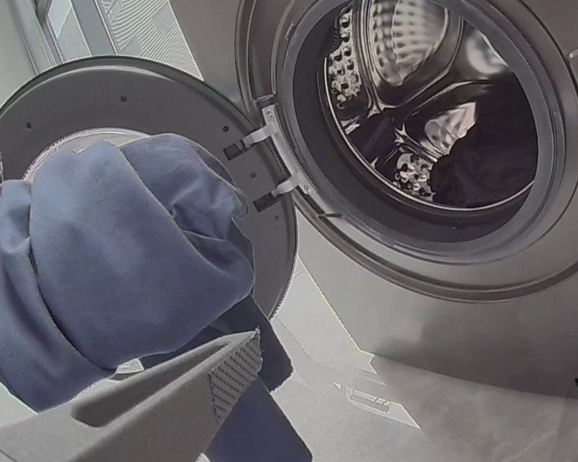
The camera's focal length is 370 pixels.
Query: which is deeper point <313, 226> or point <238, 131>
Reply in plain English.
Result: I'd go with point <313, 226>.
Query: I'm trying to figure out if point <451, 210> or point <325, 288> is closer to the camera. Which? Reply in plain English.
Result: Closer: point <451, 210>
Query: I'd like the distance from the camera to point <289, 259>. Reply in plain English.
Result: It's about 20.9 inches away.
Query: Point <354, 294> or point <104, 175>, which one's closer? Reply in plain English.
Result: Point <104, 175>, by the look of it.
